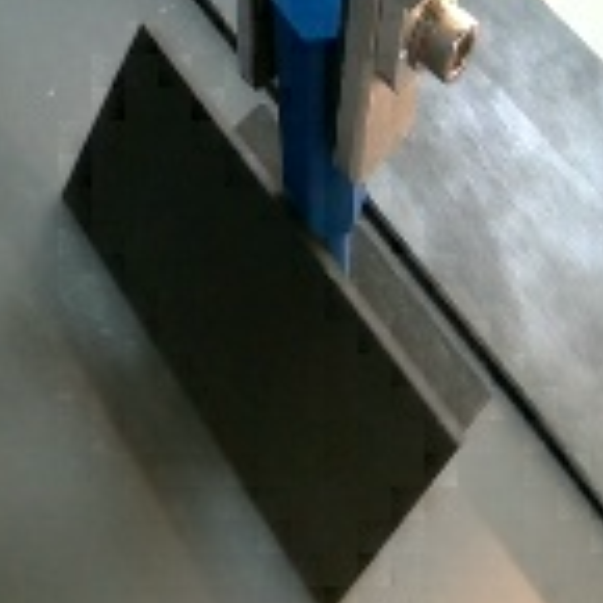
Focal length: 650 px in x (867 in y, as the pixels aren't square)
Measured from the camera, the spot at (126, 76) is 181 millimetres away.
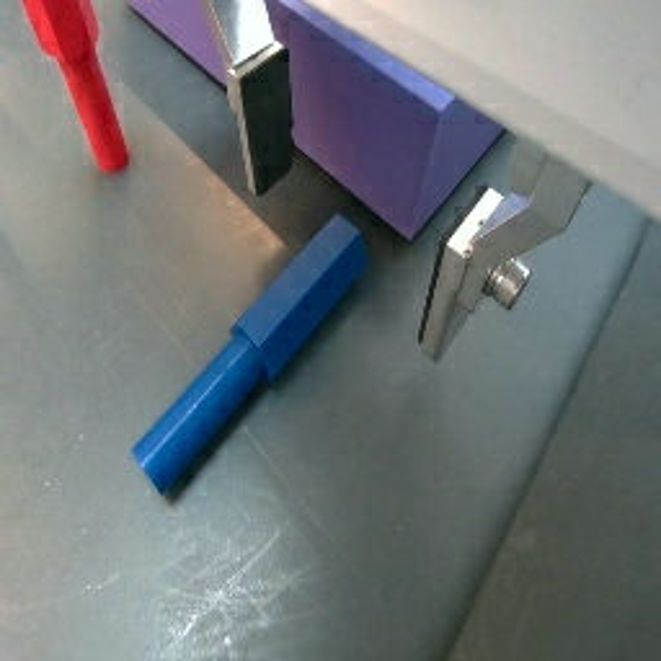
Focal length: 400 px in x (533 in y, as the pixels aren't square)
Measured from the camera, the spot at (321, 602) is 122 millimetres away.
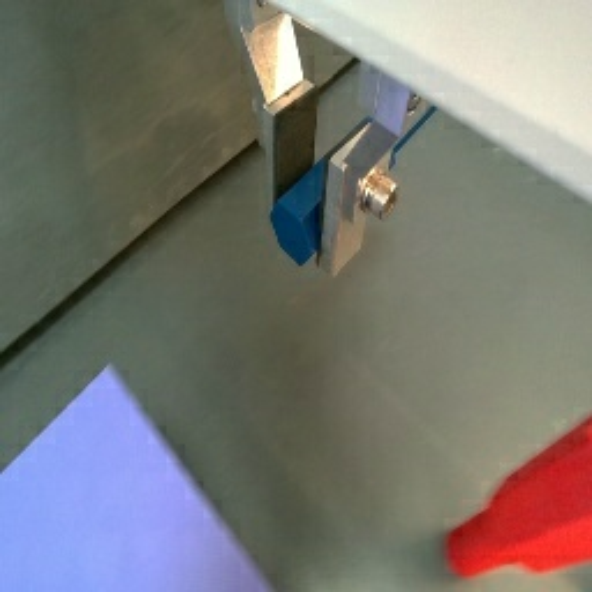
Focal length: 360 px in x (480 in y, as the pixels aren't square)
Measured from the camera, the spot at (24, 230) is 185 millimetres away.
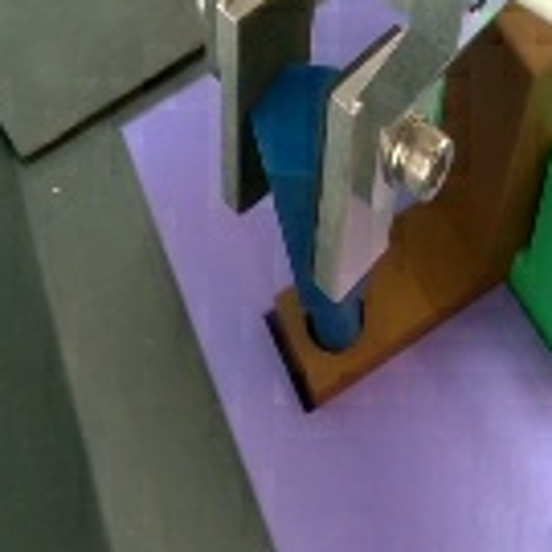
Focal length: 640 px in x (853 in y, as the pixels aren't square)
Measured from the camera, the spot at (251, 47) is 144 millimetres away.
